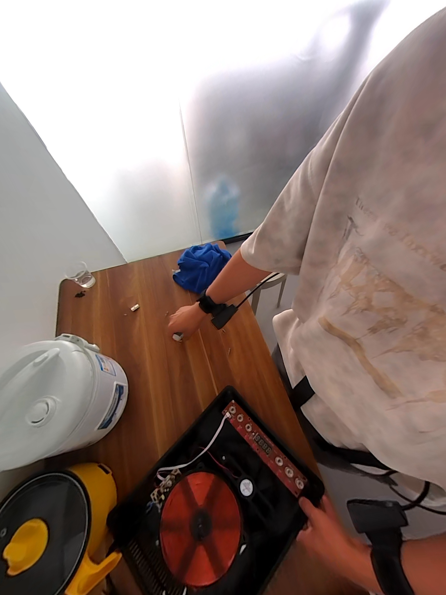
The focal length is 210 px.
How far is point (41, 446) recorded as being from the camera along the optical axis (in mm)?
336

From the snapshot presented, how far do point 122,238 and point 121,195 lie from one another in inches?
14.99

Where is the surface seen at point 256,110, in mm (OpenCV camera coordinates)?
(170, -954, 1056)

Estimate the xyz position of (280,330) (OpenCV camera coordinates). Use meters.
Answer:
(0.149, 0.085, 0.534)

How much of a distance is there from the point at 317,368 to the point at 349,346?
3.11 inches

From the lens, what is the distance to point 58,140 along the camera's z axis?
99.0 cm

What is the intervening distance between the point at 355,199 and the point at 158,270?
67.0 centimetres

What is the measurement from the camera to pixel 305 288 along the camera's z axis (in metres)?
0.361

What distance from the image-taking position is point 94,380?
409mm

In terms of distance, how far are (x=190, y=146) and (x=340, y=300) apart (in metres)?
1.161

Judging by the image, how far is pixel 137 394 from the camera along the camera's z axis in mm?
544

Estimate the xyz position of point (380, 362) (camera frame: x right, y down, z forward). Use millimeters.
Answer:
(183, 75, 241)

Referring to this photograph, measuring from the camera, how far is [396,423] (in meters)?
0.235

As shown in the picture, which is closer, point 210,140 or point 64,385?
point 64,385

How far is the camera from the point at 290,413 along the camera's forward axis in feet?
1.718

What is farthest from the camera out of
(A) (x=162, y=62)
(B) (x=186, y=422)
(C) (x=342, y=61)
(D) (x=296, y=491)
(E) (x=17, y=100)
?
(C) (x=342, y=61)

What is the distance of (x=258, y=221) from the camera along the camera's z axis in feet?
5.844

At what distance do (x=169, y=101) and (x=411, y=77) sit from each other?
880mm

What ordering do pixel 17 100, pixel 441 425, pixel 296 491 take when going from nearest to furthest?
1. pixel 441 425
2. pixel 296 491
3. pixel 17 100

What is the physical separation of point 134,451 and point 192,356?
25.2cm

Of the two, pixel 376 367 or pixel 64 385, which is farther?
pixel 64 385

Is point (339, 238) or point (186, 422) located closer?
point (339, 238)

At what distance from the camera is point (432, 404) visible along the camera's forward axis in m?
0.195
